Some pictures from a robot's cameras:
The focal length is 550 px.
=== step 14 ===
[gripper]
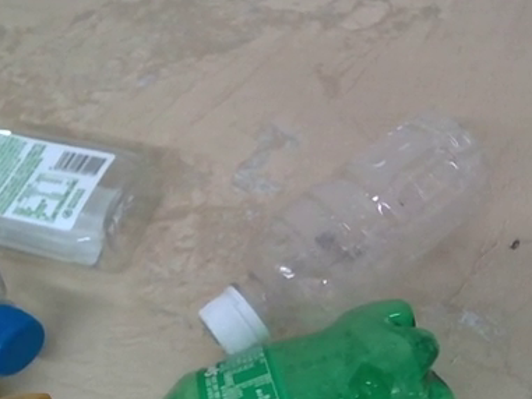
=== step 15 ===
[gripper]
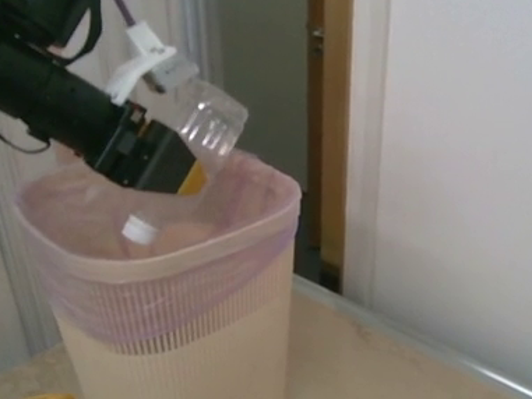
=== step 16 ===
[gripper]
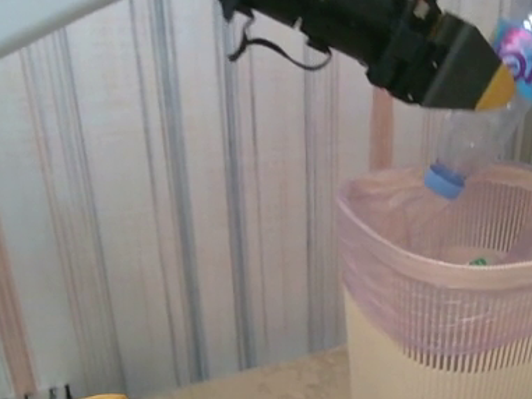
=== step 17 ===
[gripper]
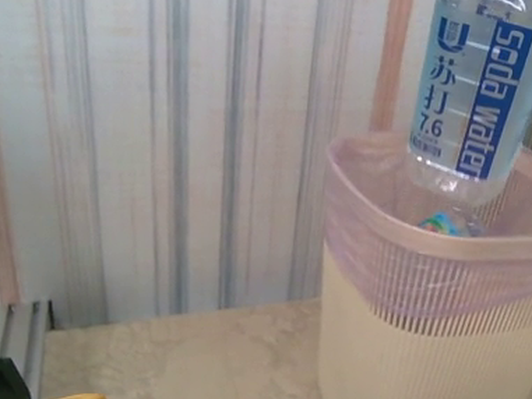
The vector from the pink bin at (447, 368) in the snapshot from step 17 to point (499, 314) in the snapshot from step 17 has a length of 2.8 in.
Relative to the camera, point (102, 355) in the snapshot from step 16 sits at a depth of 30.5 in.
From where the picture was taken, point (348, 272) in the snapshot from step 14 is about 9.8 in away.
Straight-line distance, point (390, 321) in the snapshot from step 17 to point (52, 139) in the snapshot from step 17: 19.0 in.
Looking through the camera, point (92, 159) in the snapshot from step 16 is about 27.4 in away.
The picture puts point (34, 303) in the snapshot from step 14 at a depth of 12.6 in.
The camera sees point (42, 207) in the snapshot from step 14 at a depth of 12.0 in.
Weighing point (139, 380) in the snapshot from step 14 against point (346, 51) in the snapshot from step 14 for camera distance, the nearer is point (139, 380) in the snapshot from step 14.
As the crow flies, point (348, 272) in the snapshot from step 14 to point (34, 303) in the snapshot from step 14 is 7.1 in.
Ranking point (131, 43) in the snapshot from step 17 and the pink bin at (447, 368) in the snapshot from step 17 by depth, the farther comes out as point (131, 43) in the snapshot from step 17.
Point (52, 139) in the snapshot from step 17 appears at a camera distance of 28.3 in.
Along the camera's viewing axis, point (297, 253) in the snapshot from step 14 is 9.8 in out.
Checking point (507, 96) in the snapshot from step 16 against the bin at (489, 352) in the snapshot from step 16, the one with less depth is point (507, 96) in the snapshot from step 16.
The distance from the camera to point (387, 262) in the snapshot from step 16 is 17.0 in.
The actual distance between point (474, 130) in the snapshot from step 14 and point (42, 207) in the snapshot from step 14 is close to 10.2 in.
